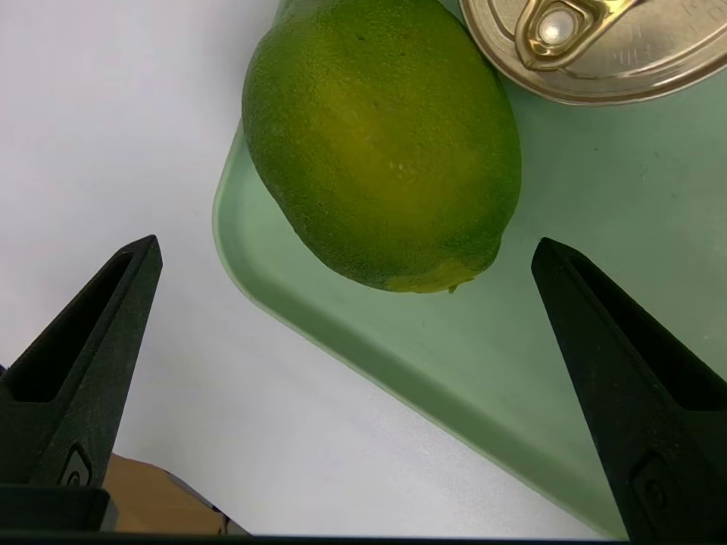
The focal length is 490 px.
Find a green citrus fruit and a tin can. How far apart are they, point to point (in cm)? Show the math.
Green citrus fruit: at (382, 144), depth ≈ 10.1 cm
Tin can: at (616, 45), depth ≈ 10.3 cm
Gap in the image plane ≈ 5.4 cm
Depth gap = 10.3 − 10.1 = 0.2 cm
Total distance = √(gap in the image plane² + depth gap²) = √(5.4² + 0.2²) = 5.4 cm
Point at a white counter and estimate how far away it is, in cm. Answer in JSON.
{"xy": [2, 129], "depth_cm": 24.6}
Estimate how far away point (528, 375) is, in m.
0.170
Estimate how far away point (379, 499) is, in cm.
22.0
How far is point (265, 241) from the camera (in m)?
0.198
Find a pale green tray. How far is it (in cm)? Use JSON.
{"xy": [510, 369], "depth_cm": 17.2}
